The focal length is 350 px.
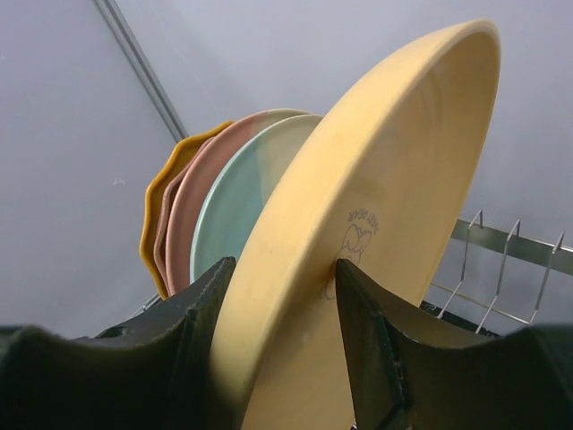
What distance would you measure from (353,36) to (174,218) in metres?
0.307

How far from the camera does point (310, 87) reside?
19.36 inches

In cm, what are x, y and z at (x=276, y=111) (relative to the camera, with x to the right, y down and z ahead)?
(-1.0, -7.9, 25.8)

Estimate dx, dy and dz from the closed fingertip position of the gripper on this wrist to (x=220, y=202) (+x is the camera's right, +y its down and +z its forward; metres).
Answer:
(-0.040, -0.029, 0.065)

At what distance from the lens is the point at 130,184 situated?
0.848m

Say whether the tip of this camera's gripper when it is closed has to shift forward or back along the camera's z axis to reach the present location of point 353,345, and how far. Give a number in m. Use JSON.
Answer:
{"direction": "back", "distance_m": 0.040}

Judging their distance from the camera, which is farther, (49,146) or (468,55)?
(49,146)

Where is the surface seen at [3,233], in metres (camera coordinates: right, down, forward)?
(-0.578, 0.029, 0.698)

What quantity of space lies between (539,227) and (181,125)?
0.767 metres

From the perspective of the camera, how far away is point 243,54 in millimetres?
540

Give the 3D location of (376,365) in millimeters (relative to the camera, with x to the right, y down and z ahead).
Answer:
(20, 35, 82)

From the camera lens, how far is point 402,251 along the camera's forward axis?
0.680 ft

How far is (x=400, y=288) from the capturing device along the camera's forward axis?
0.724ft

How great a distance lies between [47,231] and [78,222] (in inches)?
2.41

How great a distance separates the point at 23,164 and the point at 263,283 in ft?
2.650

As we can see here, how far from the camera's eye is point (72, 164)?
74.7 cm

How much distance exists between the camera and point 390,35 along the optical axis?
36.6 centimetres

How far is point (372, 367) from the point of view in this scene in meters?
0.085

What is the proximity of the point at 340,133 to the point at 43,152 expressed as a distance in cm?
80.6

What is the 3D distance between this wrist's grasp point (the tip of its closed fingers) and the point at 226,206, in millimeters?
82

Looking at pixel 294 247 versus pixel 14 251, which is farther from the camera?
pixel 14 251

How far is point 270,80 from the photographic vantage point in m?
0.538

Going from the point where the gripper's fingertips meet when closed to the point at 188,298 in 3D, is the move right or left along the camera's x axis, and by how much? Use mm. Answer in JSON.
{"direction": "left", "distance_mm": 26}

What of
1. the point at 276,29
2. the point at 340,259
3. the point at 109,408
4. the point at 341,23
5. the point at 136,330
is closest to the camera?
the point at 109,408

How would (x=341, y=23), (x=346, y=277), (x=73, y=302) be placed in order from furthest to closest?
(x=73, y=302), (x=341, y=23), (x=346, y=277)

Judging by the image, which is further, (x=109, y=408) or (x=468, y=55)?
(x=468, y=55)

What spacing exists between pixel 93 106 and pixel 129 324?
80.8 cm
